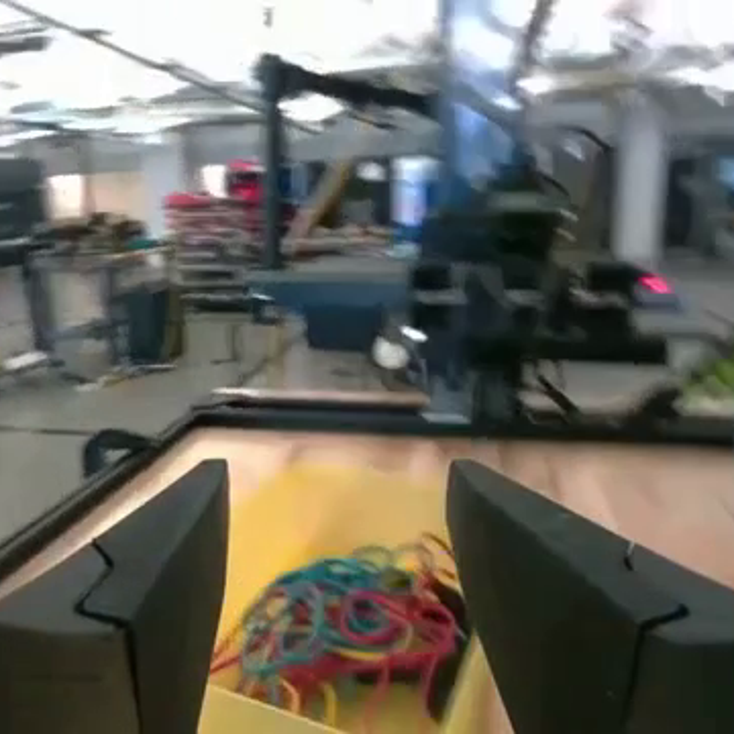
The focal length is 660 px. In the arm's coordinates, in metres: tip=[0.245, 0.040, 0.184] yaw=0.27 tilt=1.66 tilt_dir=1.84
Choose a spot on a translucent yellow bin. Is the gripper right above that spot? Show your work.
Translucent yellow bin: pixel (327, 510)
Spot straight below the gripper: below the picture
Offset right in the picture ~ 0.010 m
Offset up in the picture ~ 0.333 m
Picture right, in the arm's axes = (cos(yaw), sin(yaw)) = (cos(0.27), sin(0.27)) = (0.964, 0.267)
Picture up, in the arm's axes = (-sin(yaw), cos(yaw)) = (-0.267, 0.964)
Move = offset right * picture right + offset up * picture up = 0.010 * (0.964, 0.267) + 0.333 * (-0.267, 0.964) = (-0.079, 0.324) m
Target = tip + move = (0.245, 0.040) + (-0.079, 0.324) = (0.166, 0.364) m
Distance to move = sqrt((-0.079)**2 + 0.324**2) = 0.333 m
Lined up (within 0.02 m)? 0.333 >= 0.02, so no
